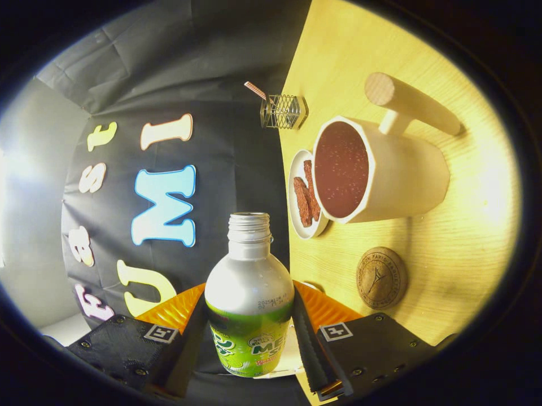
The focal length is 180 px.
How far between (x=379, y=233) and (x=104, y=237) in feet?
3.069

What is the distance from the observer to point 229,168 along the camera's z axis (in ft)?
2.153

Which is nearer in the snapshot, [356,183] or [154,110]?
[356,183]

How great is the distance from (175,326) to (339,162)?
0.174 meters

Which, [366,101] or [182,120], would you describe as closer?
[366,101]

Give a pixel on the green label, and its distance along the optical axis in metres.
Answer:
(249, 326), 0.090 metres

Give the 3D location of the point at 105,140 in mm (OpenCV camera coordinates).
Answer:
(-903, -428, 663)

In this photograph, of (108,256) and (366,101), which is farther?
(108,256)

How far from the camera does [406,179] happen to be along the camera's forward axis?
0.087m

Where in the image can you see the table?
[454,254]

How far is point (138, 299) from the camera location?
0.512 metres

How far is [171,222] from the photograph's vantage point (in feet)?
1.947

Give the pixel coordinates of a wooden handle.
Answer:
[420, 107]

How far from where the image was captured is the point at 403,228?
6.27 inches

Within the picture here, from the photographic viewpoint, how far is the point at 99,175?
617 millimetres

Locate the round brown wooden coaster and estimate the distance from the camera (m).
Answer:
(381, 278), 0.174 m

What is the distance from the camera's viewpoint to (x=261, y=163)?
0.670 m

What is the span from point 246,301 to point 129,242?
726 mm

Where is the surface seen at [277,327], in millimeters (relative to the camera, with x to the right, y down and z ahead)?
(7, 96, 99)

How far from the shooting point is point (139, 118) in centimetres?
69.5

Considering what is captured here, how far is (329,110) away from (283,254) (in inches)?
20.10
